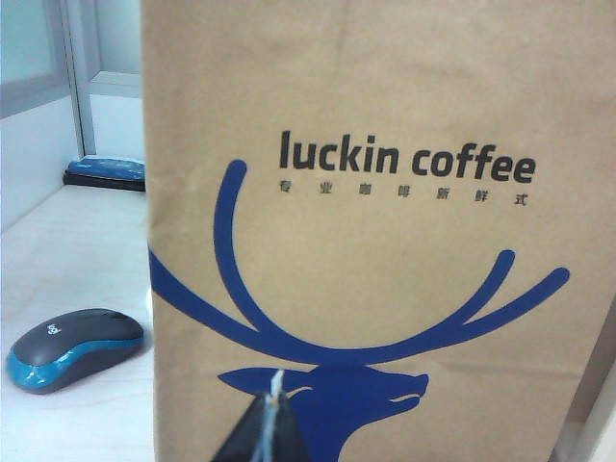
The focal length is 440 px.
<question>So how far is the spot at pixel <76, 163> from the spot at pixel <34, 420>?
[a] 0.481 m
[b] 0.078 m
[c] 0.143 m
[d] 0.262 m</question>
<answer>[a]</answer>
<question>In terms of depth, which comes first from the camera: the spot at pixel <76, 163> or the spot at pixel <34, 420>?
[a] the spot at pixel <34, 420>
[b] the spot at pixel <76, 163></question>
<answer>[a]</answer>
<question>Say how far the spot at pixel <103, 410> is from the spot at pixel <82, 301>.
[a] 0.139 m
[b] 0.473 m
[c] 0.075 m
[d] 0.256 m</question>
<answer>[a]</answer>
<question>Is the spot at pixel <76, 89> farther from the camera than the spot at pixel <103, 410>, or is it the other way around?
[a] the spot at pixel <103, 410>
[b] the spot at pixel <76, 89></question>
<answer>[b]</answer>
<question>distance from camera to the spot at pixel <129, 293>?
[a] 0.430 m
[b] 0.877 m
[c] 0.615 m</question>
<answer>[a]</answer>
<question>How much farther from the viewer is the spot at pixel <64, 75> than the spot at pixel <82, 301>?
[a] 0.370 m
[b] 0.214 m</question>
<answer>[b]</answer>
